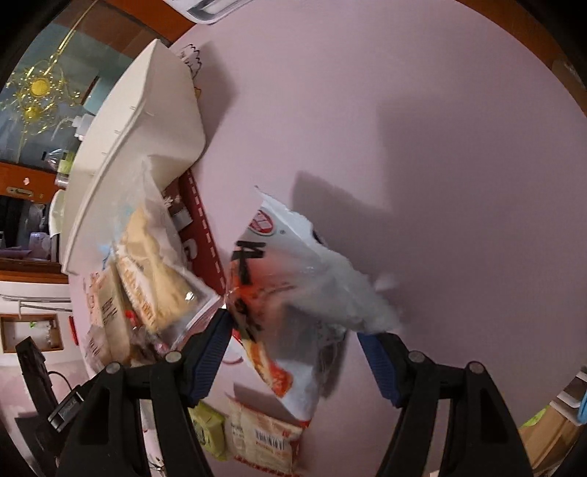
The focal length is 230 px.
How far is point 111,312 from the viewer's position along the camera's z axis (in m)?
0.182

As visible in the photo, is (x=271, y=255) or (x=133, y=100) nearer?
(x=271, y=255)

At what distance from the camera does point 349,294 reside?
0.282ft

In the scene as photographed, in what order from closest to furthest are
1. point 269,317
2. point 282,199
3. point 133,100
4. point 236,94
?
point 269,317, point 282,199, point 236,94, point 133,100

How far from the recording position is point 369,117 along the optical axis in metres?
0.129

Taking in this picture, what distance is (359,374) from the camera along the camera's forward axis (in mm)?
121

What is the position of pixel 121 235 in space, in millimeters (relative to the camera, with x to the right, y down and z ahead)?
(-166, -16, 169)

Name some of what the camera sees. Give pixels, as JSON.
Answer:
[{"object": "white-and-orange snack bag", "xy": [294, 290]}]

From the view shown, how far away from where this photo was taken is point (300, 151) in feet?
0.485

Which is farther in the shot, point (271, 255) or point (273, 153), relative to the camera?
point (273, 153)

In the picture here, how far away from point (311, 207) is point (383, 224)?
4.7 centimetres

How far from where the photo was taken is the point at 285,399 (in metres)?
0.098

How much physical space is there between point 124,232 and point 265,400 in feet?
0.636

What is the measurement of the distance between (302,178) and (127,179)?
15.8 centimetres

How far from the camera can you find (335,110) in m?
0.139

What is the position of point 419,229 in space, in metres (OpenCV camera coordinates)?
(0.072, -0.013, 0.114)

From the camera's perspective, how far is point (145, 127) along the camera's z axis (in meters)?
0.122

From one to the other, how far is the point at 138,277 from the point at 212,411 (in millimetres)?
140
